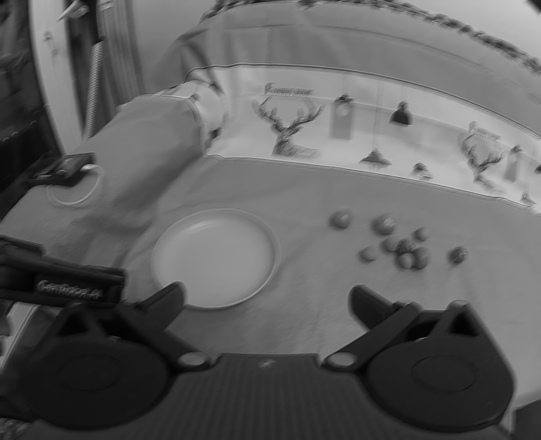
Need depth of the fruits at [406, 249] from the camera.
The camera is 39.1 cm from the fruits at [406, 249].
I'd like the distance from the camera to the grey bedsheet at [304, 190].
Looks like 54.3 cm.
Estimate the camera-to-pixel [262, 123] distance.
Roughly 68.3 cm from the viewpoint.
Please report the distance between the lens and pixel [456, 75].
Maybe 46.4 cm.
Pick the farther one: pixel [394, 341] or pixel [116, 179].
Pixel [116, 179] is farther.
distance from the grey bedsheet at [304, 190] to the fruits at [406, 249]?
It's about 25.1 cm.
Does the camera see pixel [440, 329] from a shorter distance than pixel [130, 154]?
Yes.
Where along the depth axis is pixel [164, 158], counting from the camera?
I'd say 45.5 cm.
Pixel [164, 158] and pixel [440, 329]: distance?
Close to 49.9 cm.
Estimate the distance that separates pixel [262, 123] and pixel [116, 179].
Approximately 46.0 cm.
